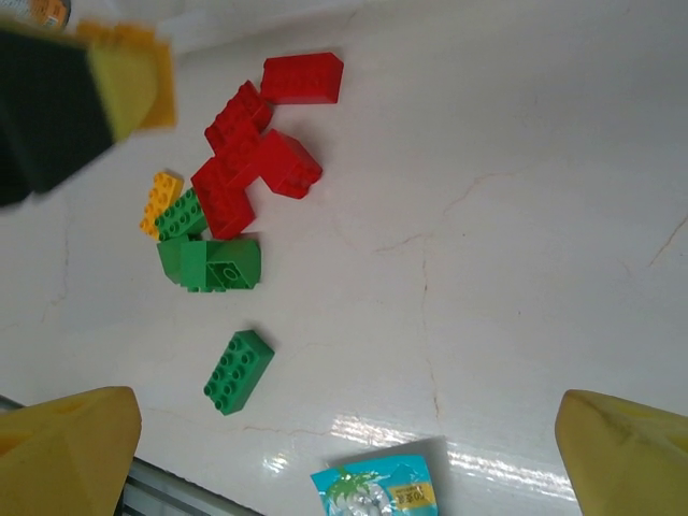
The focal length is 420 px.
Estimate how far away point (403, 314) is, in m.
0.286
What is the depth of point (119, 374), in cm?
44.9
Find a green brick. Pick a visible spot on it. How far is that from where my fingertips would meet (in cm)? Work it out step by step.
Where the fingertips would meet: at (348, 409), depth ≈ 9.4 cm
Green brick: at (242, 364), depth ≈ 32.8 cm
Ahead = object depth − fingertip depth = 32.8 − 9.4 = 23.4 cm
Right of the fingertips ≈ -7.9 cm
Down from the fingertips ≈ 5.0 cm
Straight-line distance = √(ahead² + right² + down²) = √(23.4² + (-7.9)² + 5.0²) = 25.2 cm
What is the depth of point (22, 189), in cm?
15.3
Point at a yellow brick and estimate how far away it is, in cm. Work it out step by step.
Pixel: (166, 190)
Edge pixels: (144, 233), (171, 175)
Span in pixels = √((171 − 144)² + (233 − 175)²) = 64 px
True span ≈ 6.5 cm
Distance = focal length × true span / span in pixels = 420 × 6.5 / 64 = 42.7 cm
